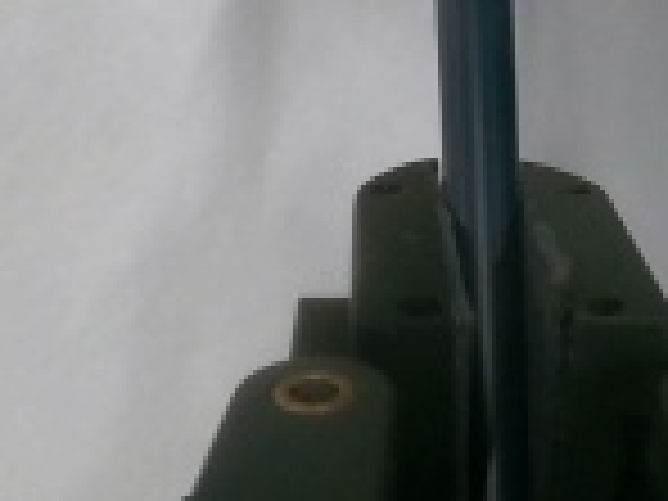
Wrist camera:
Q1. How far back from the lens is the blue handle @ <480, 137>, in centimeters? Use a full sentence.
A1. The blue handle @ <480, 137> is at a depth of 10.2 cm.

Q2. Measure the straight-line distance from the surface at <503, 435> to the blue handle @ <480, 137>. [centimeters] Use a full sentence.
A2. The distance separating the surface at <503, 435> and the blue handle @ <480, 137> is roughly 3.1 cm.

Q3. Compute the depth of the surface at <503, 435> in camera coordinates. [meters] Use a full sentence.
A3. The distance from the camera to the surface at <503, 435> is 0.092 m.

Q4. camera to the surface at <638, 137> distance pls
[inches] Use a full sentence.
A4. From the lens, the surface at <638, 137> is about 6.2 in away.

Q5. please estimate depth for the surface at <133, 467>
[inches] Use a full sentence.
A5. The distance from the camera to the surface at <133, 467> is 5.7 in.

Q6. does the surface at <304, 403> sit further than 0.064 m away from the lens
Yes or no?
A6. Yes

